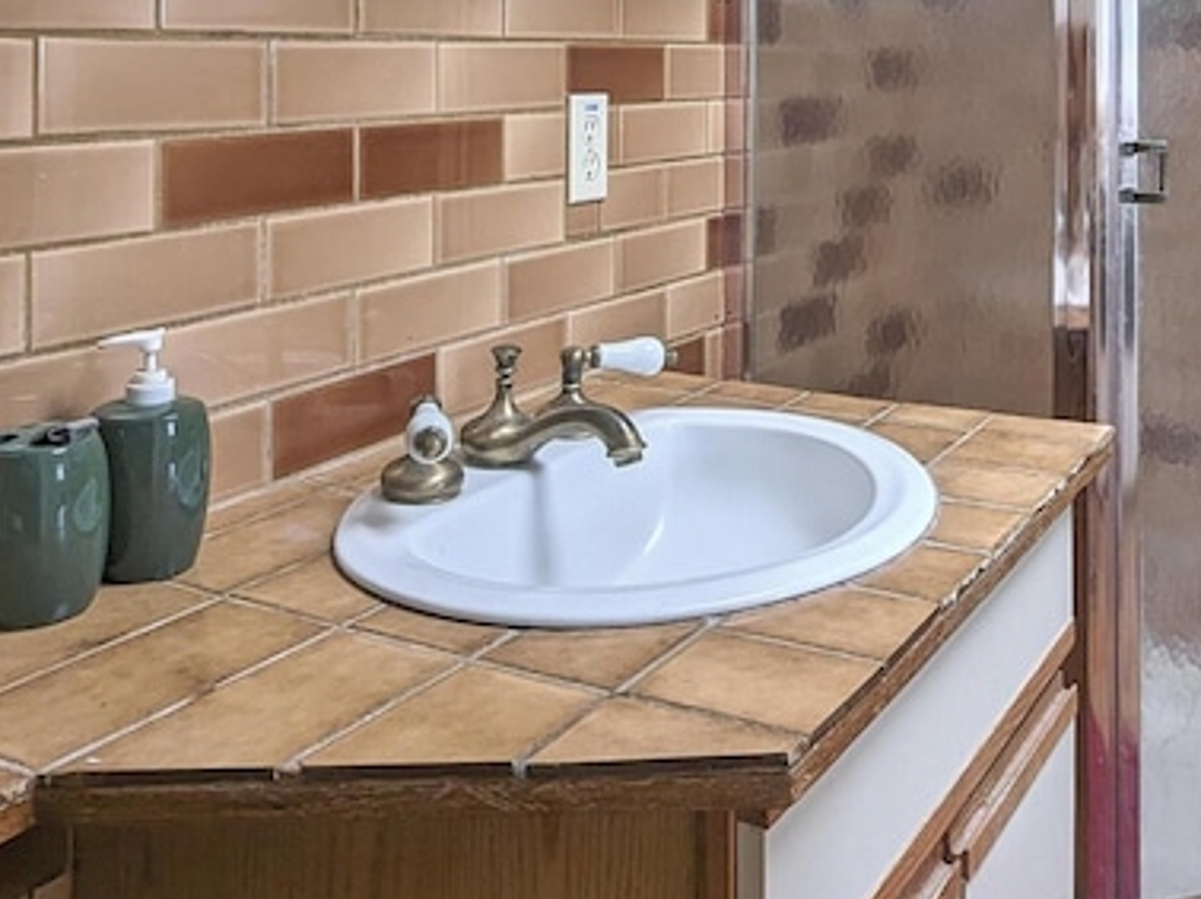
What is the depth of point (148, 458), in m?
0.973
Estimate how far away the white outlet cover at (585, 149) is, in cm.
157.2
